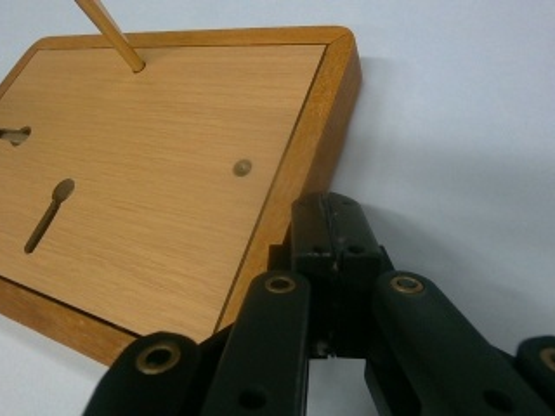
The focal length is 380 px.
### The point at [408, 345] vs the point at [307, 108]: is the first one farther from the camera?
no

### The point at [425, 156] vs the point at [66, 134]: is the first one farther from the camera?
no

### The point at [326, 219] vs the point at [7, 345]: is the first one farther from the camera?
no

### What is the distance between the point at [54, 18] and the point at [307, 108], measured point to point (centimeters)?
22.9

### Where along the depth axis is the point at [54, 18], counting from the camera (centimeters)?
25.3

